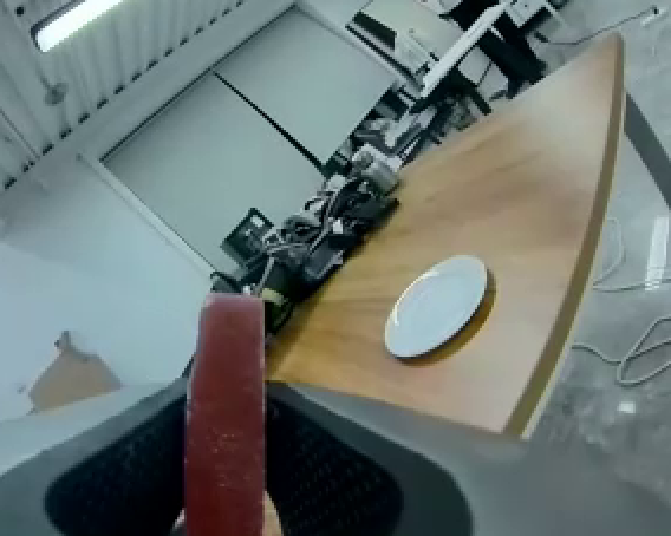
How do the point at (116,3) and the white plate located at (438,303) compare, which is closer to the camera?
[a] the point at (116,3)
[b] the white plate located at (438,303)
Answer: b
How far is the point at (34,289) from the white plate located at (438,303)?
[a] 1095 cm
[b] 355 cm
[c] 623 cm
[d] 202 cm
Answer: b
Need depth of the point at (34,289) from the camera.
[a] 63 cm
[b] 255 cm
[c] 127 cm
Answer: b
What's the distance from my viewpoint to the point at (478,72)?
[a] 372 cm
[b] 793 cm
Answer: a
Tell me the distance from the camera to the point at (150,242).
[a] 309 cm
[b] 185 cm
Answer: a
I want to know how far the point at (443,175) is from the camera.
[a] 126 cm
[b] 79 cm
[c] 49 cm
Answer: b
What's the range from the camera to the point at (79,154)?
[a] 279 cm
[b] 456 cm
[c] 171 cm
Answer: a
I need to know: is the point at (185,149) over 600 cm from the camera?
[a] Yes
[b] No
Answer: b
